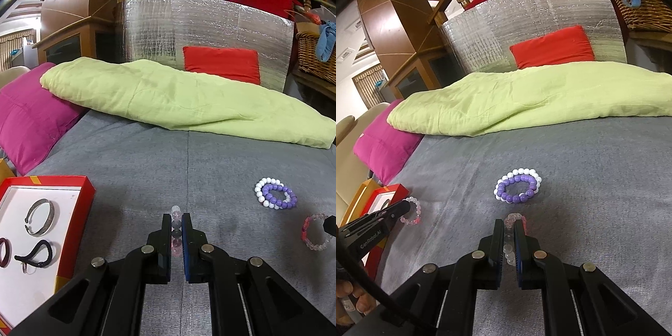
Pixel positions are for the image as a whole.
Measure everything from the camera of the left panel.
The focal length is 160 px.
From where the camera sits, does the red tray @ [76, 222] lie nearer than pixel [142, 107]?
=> Yes.
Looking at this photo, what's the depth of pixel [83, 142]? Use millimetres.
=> About 303 mm.
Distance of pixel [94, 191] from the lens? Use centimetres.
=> About 20.4 cm.
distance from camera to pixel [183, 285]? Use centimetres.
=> About 12.5 cm.
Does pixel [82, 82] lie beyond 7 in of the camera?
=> Yes.
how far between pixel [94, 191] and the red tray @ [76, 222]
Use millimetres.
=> About 61 mm.
